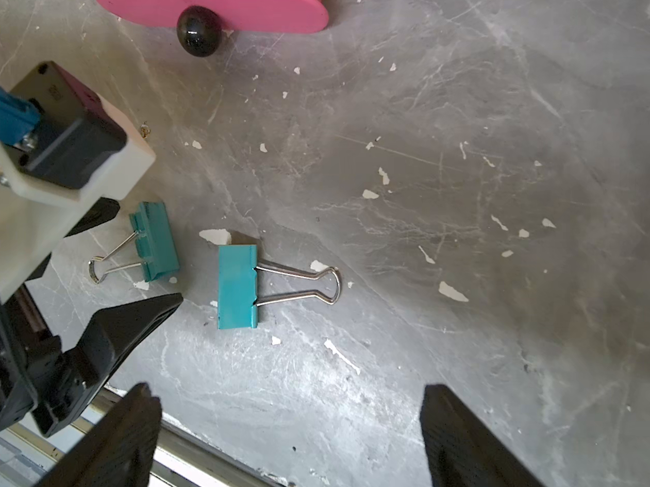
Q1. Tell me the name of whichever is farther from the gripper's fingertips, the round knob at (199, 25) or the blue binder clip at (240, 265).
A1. the round knob

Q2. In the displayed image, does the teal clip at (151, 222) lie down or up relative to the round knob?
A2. down

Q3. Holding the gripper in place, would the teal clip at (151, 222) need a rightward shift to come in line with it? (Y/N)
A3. Y

